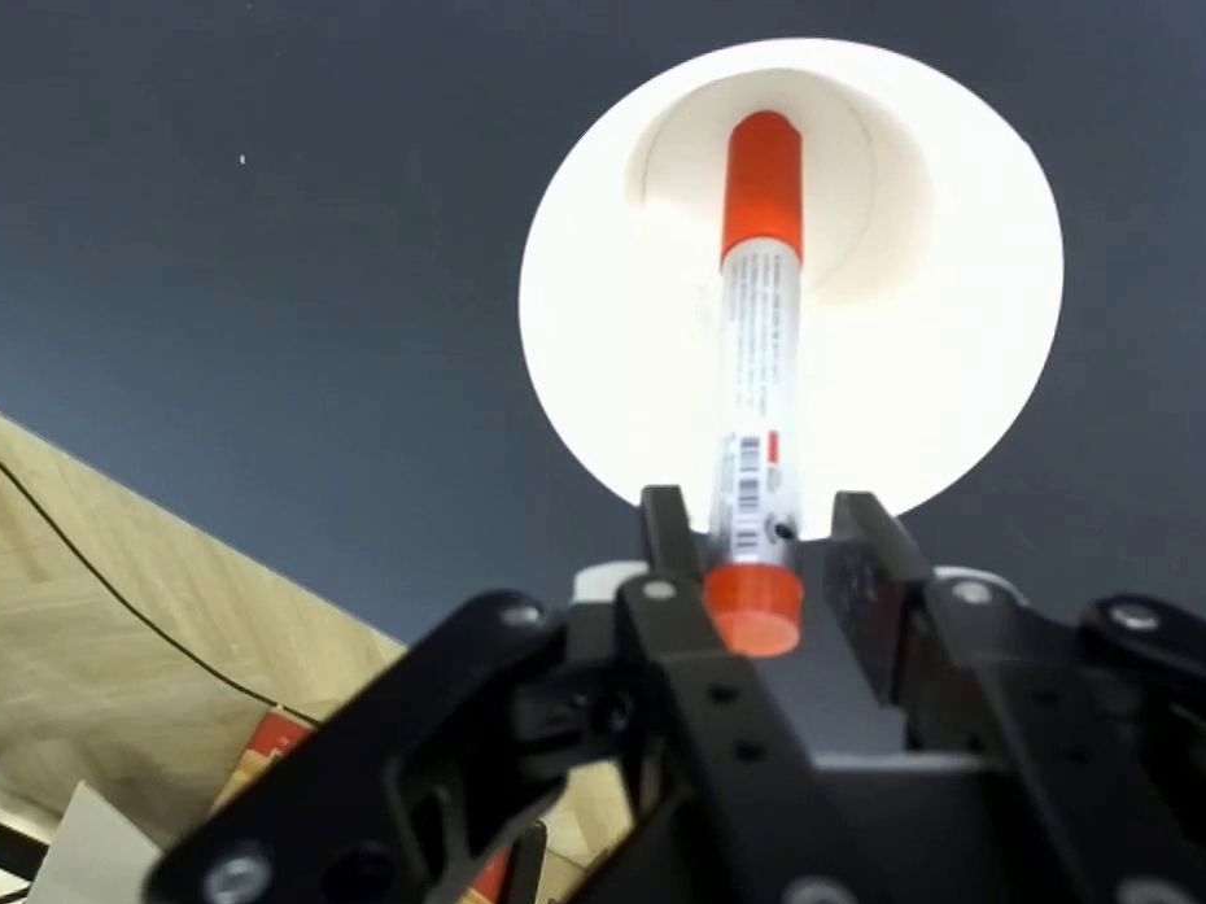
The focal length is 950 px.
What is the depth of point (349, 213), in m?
0.276
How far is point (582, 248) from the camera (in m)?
0.170
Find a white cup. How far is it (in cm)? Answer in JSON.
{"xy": [952, 298], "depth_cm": 18.1}
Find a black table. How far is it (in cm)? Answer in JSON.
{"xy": [147, 235], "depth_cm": 28.6}
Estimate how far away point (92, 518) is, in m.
1.306
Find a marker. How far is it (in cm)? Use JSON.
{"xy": [764, 314], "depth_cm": 19.2}
